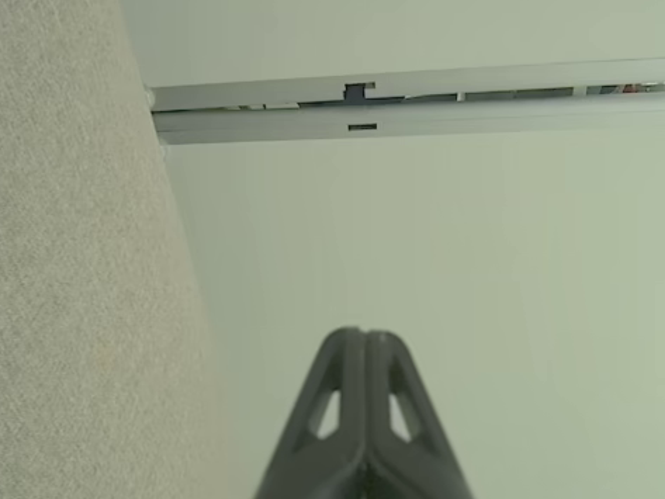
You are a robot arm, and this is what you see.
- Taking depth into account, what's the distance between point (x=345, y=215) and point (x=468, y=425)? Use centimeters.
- Approximately 39.9 centimetres
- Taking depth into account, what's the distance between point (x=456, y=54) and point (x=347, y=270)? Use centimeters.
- Approximately 30.7 centimetres
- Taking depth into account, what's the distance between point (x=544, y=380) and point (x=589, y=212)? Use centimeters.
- Approximately 27.0 centimetres
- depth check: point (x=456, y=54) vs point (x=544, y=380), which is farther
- Point (x=544, y=380)
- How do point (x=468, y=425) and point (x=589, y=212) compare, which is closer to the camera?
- Point (x=589, y=212)
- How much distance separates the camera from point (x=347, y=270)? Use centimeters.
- Approximately 93.3 centimetres
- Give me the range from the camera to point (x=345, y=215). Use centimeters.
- Approximately 89.3 centimetres
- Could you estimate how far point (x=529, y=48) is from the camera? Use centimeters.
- Approximately 78.3 centimetres
